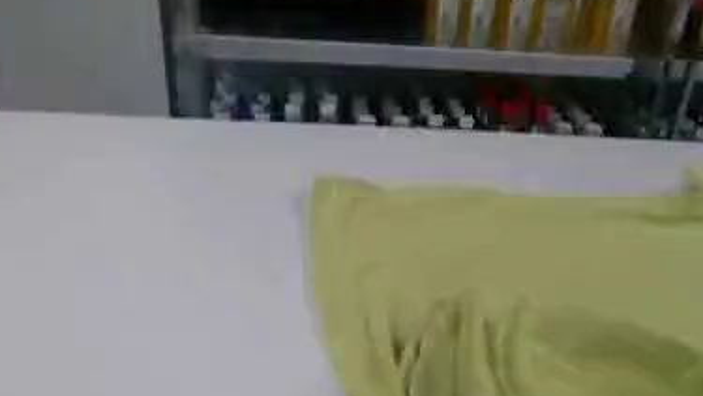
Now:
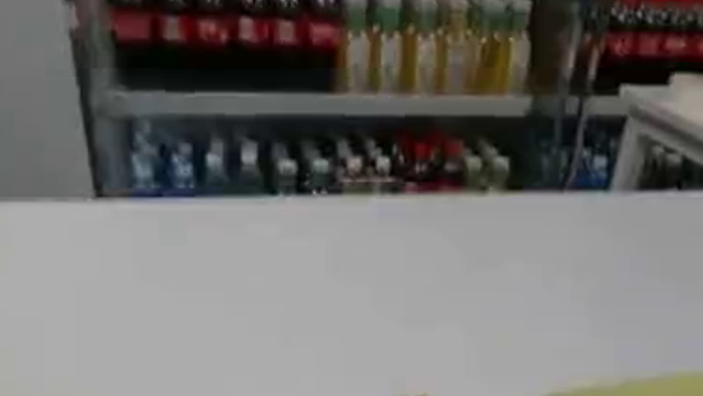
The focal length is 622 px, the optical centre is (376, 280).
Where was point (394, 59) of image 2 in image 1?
[486, 9]
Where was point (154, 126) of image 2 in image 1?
[234, 75]
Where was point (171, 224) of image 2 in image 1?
[244, 145]
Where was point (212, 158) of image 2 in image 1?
[291, 109]
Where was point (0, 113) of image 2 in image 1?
[88, 60]
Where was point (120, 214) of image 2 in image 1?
[192, 133]
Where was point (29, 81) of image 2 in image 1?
[116, 29]
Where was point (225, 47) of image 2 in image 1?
out of view
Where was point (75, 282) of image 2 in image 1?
[140, 192]
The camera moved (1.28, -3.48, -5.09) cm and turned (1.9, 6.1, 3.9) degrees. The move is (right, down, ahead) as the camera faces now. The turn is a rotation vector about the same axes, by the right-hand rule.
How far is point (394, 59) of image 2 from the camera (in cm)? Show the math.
Match in image 1: (486, 9)
Lens distortion: small
Without the rotation = (486, 9) rotated by (-1.9, -6.1, -3.9) degrees = (400, 32)
Shift in y = 32 - 59 = -27 px
Pixels from centre = 32 - 280 = -248 px
Depth = (focal length · move down - pixels from centre · move ahead) / shift = (622 · (-3.48) - (-248) · (-5.09)) / (-27) = (-2164.56 - 1262.32) / (-27) = -3426.88 / (-27) = 126.9 cm
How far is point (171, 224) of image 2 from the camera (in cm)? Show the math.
Match in image 1: (244, 145)
Lens distortion: small
Without the rotation = (244, 145) rotated by (-1.9, -6.1, -3.9) degrees = (166, 175)
Shift in y = 175 - 224 = -49 px
Pixels from centre = 175 - 280 = -105 px
Depth = (focal length · move down - pixels from centre · move ahead) / shift = (622 · (-3.48) - (-105) · (-5.09)) / (-49) = (-2164.56 - 534.45) / (-49) = -2699.01 / (-49) = 55.1 cm
